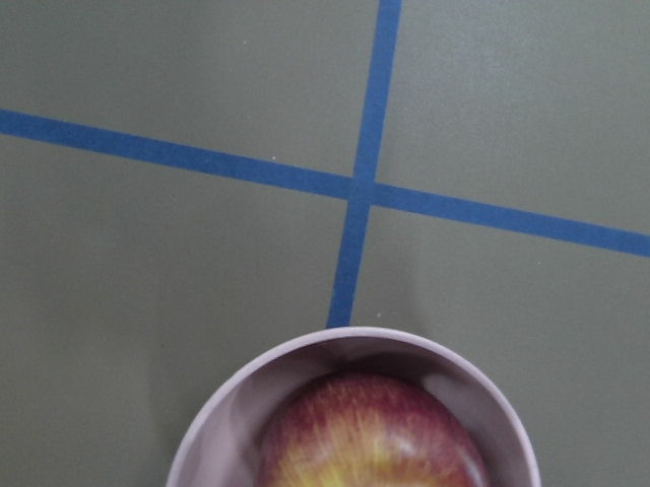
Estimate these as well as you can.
Relative to point x=296, y=415, point x=282, y=166 is further back by 30 mm.
